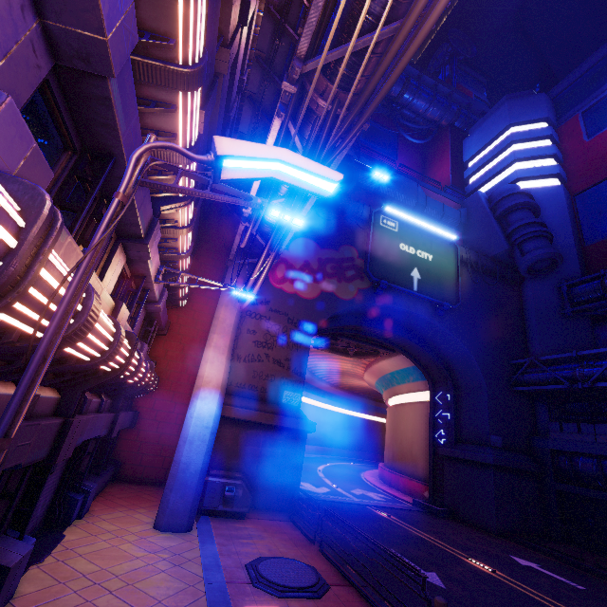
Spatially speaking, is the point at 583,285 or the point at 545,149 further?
the point at 545,149

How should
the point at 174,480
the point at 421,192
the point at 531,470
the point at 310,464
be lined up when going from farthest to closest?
1. the point at 310,464
2. the point at 421,192
3. the point at 531,470
4. the point at 174,480

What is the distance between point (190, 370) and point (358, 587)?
11995mm

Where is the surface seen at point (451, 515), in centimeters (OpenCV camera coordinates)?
(972, 1388, 1988)

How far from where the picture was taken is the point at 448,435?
74.0 ft

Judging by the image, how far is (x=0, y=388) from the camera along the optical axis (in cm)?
402

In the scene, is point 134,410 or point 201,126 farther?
point 134,410

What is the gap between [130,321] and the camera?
11.0 m

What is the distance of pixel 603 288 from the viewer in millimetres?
21297

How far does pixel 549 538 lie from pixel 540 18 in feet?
227

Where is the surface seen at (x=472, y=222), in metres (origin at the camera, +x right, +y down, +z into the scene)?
(15.24, -7.30, 27.31)

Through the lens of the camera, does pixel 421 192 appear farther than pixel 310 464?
No

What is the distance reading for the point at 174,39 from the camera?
4652 millimetres

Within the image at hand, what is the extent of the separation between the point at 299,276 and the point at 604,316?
2295 cm

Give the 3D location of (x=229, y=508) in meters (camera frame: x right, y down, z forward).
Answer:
(-2.81, 7.76, 11.47)

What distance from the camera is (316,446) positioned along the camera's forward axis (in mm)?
51312

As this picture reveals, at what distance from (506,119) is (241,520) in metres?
42.4

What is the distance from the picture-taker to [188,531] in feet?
31.3

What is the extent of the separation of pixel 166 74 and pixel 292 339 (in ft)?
43.4

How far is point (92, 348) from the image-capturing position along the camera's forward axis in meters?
4.48

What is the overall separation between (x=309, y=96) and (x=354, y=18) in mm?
4335

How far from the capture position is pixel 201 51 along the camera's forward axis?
512 cm

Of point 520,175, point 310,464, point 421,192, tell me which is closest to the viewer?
point 421,192
